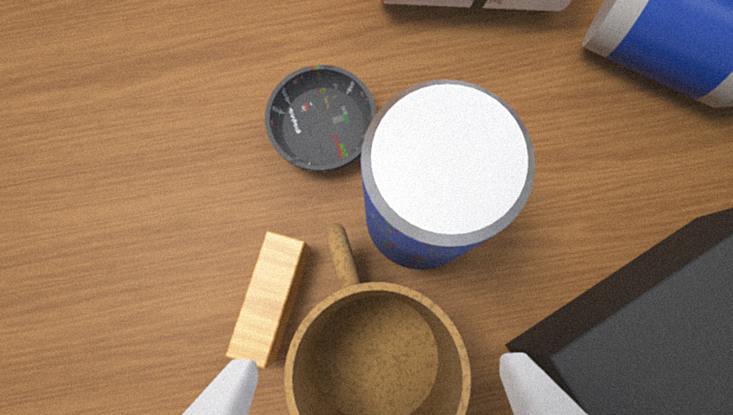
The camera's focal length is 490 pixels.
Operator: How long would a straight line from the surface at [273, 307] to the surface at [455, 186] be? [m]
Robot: 0.133
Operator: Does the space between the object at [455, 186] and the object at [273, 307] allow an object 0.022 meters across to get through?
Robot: yes
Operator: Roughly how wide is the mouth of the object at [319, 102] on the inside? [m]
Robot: 0.062
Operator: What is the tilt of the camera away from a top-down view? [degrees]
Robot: 12
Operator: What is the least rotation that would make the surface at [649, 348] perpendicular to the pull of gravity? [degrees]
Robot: 0
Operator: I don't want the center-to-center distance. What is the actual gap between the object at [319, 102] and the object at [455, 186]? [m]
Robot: 0.017
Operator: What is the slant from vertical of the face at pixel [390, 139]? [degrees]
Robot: 90
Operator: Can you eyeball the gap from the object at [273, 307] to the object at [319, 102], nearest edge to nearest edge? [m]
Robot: 0.042
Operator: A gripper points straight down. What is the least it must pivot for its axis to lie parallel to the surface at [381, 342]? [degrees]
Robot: 90
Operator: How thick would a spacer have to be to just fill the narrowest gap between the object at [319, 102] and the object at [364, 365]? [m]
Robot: 0.041
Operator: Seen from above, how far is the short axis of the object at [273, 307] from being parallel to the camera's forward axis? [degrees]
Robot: 74
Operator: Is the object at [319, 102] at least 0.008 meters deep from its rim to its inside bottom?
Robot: yes
